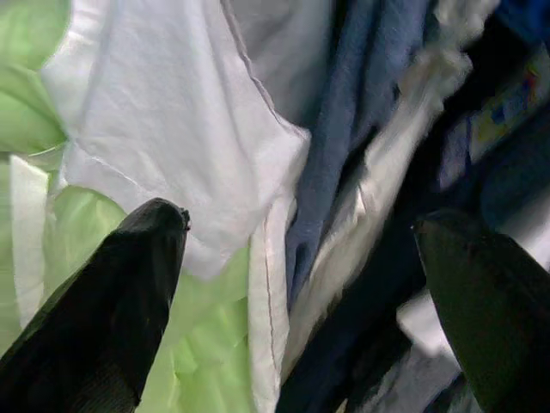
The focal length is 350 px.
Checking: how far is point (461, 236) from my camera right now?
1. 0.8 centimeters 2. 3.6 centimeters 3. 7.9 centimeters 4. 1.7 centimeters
3
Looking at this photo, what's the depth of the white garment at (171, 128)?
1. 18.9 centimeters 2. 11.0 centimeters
1
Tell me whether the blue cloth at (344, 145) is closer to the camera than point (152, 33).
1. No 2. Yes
1
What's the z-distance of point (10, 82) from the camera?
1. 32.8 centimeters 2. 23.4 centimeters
2
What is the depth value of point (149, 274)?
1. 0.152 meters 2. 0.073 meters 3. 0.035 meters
2
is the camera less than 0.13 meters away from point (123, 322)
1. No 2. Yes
2
